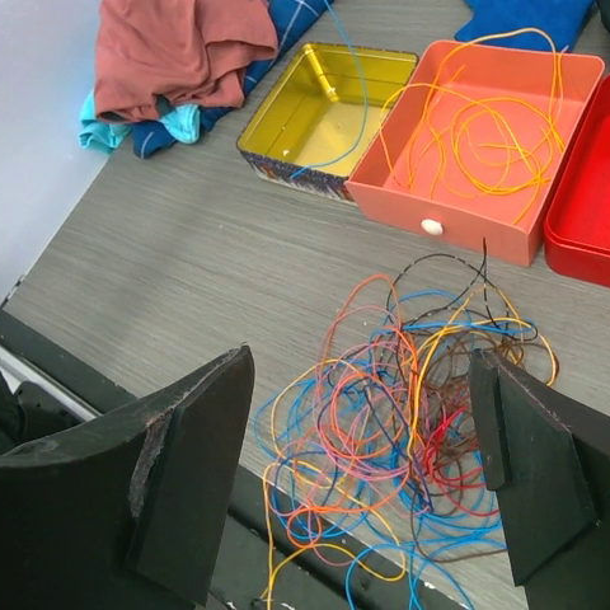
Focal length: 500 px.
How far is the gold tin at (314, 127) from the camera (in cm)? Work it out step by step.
Physical size ≈ 17.9 cm
Edges: (288, 185), (350, 51)
Size in the image = sqrt((350 - 288)^2 + (185 - 51)^2) = 148 px
Depth = focal length * physical size / size in the image = 500 * 17.9 / 148 = 60.5 cm
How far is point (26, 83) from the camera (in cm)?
67.5
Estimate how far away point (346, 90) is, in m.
0.623
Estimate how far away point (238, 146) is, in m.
0.567
